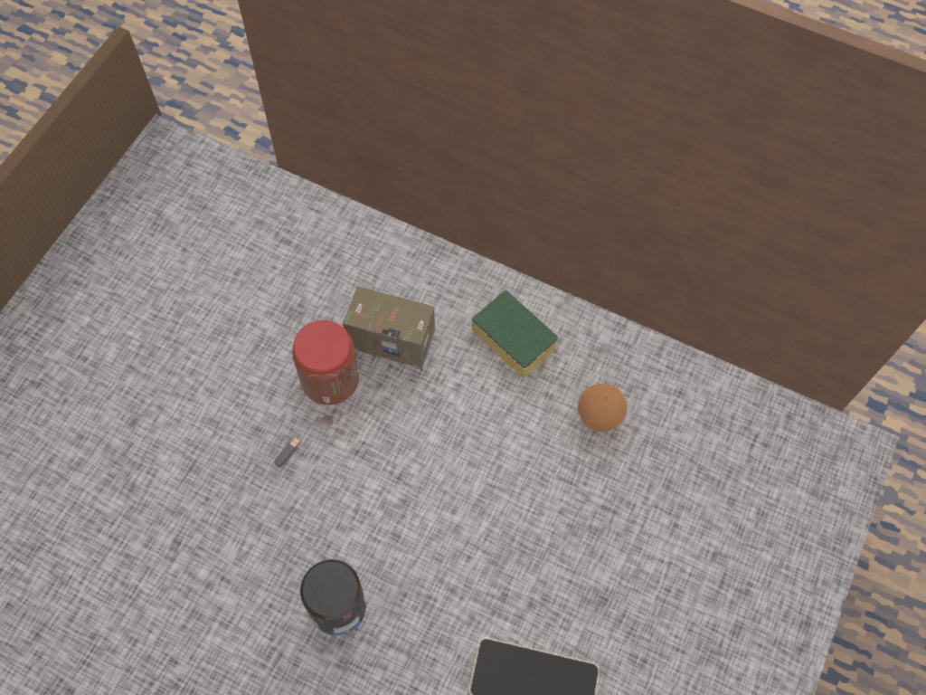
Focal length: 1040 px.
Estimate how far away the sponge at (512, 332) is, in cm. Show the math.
Actual size: about 11.6 cm
Opposite edges: (485, 306), (543, 360)
Apparent size = sqrt((543 - 485)^2 + (360 - 306)^2) = 79 px
Depth = focal length * actual size / apparent size = 1040 * 11.6 / 79 = 152.7 cm
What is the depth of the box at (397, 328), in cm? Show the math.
Actual size: about 12.4 cm
Opposite edges: (347, 315), (431, 338)
Apparent size = sqrt((431 - 347)^2 + (338 - 315)^2) = 87 px
Depth = focal length * actual size / apparent size = 1040 * 12.4 / 87 = 148.2 cm
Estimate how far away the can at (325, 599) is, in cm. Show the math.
Actual size: about 7.1 cm
Opposite edges: (304, 607), (361, 588)
Apparent size = sqrt((361 - 304)^2 + (607 - 588)^2) = 60 px
Depth = focal length * actual size / apparent size = 1040 * 7.1 / 60 = 123.1 cm
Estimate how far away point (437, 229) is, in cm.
218.8
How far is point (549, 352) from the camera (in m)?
1.516
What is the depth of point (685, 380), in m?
1.513
